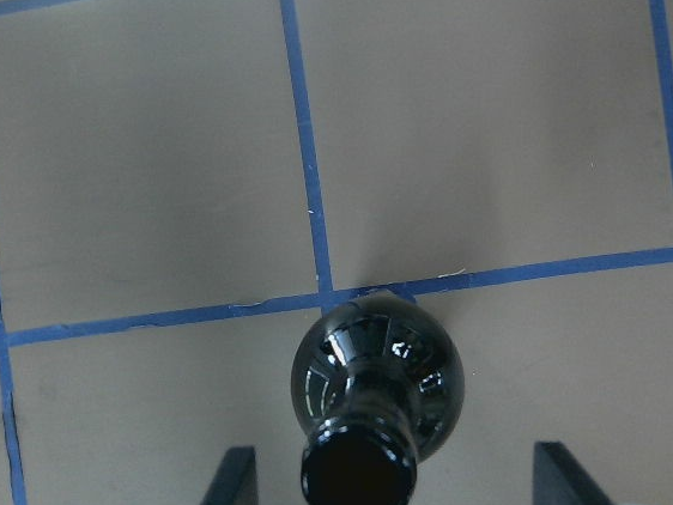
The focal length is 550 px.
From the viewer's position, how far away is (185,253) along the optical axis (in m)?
0.40

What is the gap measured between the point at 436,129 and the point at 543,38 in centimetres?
9.2

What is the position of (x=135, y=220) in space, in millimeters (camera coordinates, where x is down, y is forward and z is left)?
(-23, 399, 142)

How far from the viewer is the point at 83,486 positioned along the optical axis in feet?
1.32

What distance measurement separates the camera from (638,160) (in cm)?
35.9

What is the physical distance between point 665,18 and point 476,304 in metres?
0.23

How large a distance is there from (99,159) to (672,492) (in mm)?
454

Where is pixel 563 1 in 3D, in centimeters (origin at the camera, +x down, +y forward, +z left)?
(-16.7, 36.4, -15.1)

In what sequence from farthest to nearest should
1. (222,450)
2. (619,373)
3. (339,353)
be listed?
1. (222,450)
2. (619,373)
3. (339,353)

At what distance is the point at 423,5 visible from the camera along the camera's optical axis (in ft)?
1.23

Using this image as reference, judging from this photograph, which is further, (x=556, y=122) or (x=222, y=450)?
(x=222, y=450)

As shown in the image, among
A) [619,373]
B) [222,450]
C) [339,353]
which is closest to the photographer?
[339,353]

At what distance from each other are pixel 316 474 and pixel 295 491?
26.9 cm

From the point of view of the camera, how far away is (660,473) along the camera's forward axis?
357mm

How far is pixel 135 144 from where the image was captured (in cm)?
39.9

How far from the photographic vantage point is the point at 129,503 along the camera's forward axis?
1.310ft

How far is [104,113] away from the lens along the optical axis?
0.40 m

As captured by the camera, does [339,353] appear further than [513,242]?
No

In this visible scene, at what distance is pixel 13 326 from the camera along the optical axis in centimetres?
41.0

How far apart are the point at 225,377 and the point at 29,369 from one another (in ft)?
0.48

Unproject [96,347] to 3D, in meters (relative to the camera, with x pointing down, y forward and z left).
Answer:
(0.068, 0.402, 0.172)

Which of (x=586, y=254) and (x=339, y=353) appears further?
(x=586, y=254)

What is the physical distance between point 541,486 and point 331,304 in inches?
9.80
